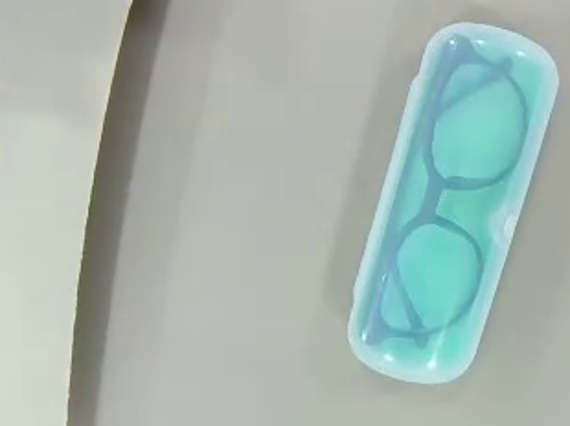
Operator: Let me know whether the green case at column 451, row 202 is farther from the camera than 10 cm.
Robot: Yep.
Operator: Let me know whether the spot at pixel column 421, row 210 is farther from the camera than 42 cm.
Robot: Nope.
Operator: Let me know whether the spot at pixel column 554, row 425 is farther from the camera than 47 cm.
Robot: Nope.
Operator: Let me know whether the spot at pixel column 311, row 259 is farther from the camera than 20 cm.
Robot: Yep.
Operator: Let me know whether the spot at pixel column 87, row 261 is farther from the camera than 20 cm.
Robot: Yep.
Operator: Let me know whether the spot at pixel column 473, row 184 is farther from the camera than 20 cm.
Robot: Yep.
